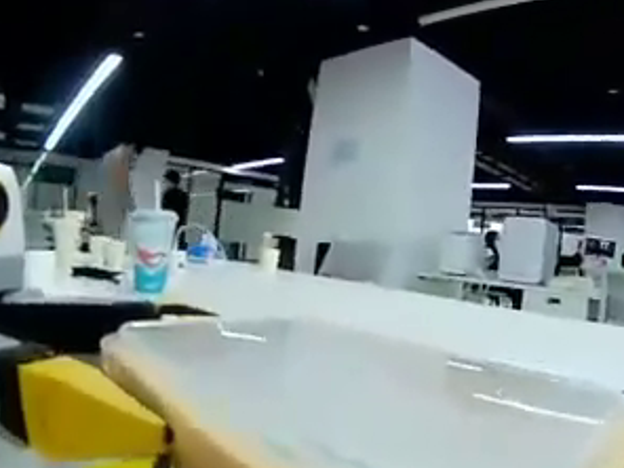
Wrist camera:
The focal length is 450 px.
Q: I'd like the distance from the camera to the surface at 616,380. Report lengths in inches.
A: 16.0 inches
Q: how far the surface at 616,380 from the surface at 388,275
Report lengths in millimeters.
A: 2749 millimeters
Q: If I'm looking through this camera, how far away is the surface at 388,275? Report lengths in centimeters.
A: 314.6 centimeters
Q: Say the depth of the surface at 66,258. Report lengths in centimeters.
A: 118.1 centimeters
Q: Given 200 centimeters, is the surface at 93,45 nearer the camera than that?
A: no
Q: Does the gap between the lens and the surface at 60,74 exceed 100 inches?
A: yes
